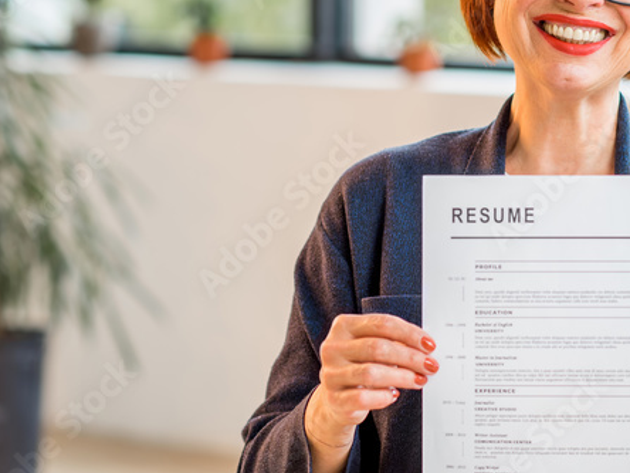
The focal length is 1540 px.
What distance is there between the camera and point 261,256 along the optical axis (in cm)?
423

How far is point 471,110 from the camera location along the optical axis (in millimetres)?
3835

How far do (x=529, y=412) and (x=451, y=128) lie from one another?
2612mm

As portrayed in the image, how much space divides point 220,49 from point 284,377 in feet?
9.68

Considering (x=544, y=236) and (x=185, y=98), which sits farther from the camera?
(x=185, y=98)

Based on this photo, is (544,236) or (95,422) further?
(95,422)

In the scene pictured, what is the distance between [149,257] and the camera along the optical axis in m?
4.44

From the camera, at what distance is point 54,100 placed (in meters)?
4.08

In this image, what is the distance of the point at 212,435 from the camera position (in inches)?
172

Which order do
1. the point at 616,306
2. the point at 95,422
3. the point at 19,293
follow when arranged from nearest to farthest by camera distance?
the point at 616,306
the point at 19,293
the point at 95,422

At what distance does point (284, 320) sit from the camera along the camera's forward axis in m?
4.14

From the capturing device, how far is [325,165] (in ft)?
13.5

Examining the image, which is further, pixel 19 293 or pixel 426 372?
pixel 19 293

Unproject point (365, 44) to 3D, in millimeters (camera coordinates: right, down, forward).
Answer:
(146, -556, 4460)

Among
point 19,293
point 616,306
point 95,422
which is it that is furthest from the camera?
point 95,422

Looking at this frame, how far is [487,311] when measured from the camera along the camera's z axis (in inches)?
52.6

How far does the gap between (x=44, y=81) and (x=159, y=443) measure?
3.57ft

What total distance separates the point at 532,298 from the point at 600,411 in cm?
11

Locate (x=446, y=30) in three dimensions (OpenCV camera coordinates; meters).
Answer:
(0.36, -0.56, 4.19)

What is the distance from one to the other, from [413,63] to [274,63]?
2.05 feet

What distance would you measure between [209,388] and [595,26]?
2.97 meters

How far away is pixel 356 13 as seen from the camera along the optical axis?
175 inches

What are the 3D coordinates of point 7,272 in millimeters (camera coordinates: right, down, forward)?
(-760, 87, 3877)
